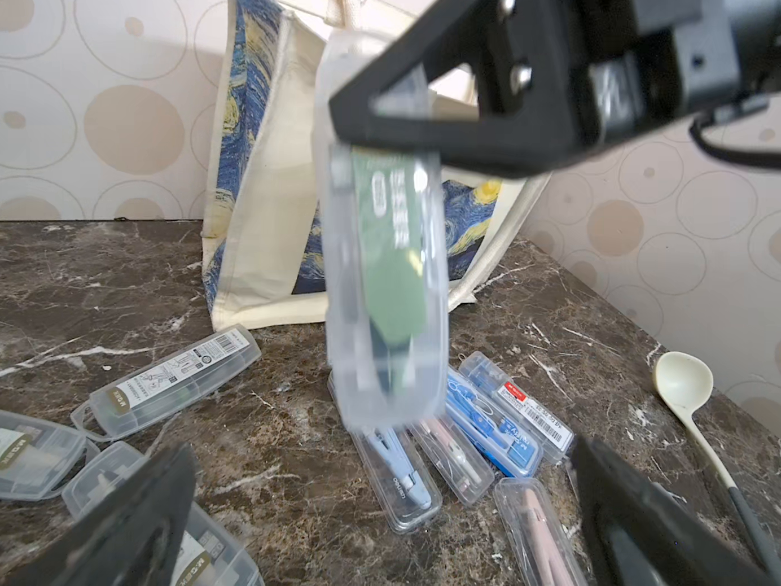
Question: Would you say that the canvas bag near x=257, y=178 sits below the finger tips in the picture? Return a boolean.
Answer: False

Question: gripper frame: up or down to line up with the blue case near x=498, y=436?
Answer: Down

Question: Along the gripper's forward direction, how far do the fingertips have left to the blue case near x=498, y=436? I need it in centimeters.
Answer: 18.3 centimeters

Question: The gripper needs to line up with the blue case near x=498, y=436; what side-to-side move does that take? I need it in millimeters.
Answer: 110 millimeters right

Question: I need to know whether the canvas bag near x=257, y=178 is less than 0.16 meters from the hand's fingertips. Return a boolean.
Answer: False

